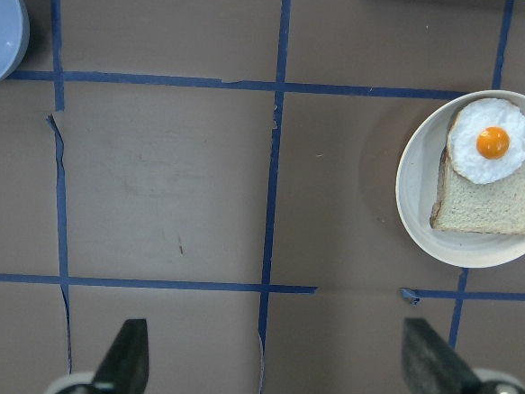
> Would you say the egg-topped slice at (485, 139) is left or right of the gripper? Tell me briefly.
Hmm, right.
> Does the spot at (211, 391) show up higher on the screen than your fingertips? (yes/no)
No.
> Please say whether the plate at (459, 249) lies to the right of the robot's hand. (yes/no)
yes
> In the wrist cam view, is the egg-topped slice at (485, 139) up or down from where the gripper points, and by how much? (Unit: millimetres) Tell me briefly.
I'd say 70 mm up.
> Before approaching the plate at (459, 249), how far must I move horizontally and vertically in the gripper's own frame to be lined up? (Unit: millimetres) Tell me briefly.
The gripper should go 249 mm right and 61 mm down.
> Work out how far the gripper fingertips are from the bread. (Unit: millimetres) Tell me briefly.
The fingertips are 398 mm from the bread.
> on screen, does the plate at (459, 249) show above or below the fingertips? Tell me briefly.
The plate at (459, 249) appears above the fingertips in the picture.
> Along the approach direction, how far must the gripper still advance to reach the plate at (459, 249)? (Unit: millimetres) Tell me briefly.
About 329 mm, forward only.
